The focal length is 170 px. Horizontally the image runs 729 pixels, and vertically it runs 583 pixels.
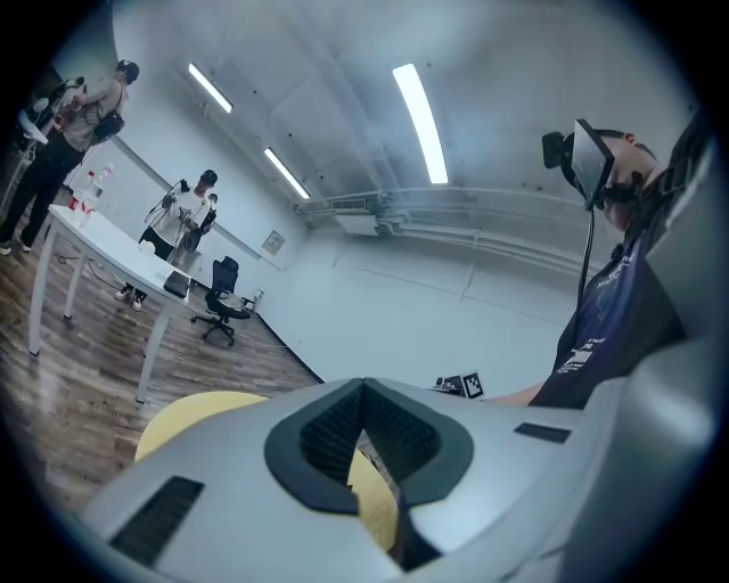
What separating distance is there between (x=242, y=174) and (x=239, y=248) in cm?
201.9

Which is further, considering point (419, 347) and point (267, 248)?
point (267, 248)

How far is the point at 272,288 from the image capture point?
194.95 inches

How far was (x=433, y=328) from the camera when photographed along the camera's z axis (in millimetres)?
2456

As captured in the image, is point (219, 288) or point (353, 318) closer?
point (219, 288)

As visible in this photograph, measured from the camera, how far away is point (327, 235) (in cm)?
493.0

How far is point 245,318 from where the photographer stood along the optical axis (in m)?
2.31

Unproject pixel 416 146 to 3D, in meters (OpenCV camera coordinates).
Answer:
(0.807, -2.247, 2.147)

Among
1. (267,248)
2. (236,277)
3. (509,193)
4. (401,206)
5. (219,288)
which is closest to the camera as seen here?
(509,193)

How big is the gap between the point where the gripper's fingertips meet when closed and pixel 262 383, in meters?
2.38

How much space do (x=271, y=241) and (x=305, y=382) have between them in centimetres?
409.9

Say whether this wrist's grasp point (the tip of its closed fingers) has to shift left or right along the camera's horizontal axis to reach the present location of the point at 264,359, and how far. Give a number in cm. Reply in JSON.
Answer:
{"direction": "left", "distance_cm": 163.7}

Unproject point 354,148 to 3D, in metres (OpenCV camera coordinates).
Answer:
(-0.171, -2.493, 2.505)

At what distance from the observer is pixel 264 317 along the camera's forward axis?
4.48 meters

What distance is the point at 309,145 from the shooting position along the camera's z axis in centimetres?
285.6

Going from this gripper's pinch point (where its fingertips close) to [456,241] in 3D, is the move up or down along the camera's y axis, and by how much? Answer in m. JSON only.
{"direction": "up", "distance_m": 0.811}

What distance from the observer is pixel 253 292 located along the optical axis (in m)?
4.63

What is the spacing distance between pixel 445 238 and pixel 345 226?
2360 mm

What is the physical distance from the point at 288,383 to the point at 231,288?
183.6cm

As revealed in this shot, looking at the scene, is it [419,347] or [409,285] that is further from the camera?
[409,285]

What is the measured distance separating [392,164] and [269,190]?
12.031ft

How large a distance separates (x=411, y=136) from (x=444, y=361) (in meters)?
3.37

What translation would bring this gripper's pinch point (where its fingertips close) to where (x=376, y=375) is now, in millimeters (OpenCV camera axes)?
(177, 1271, 2377)

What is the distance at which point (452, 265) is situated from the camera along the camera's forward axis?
109.00 inches

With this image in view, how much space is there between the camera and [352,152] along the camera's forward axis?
8.895ft

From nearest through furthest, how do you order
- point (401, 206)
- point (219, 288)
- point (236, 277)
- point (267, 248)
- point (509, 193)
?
point (509, 193)
point (219, 288)
point (236, 277)
point (401, 206)
point (267, 248)

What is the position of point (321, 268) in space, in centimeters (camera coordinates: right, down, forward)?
(-109.7, -56.3, 429.2)
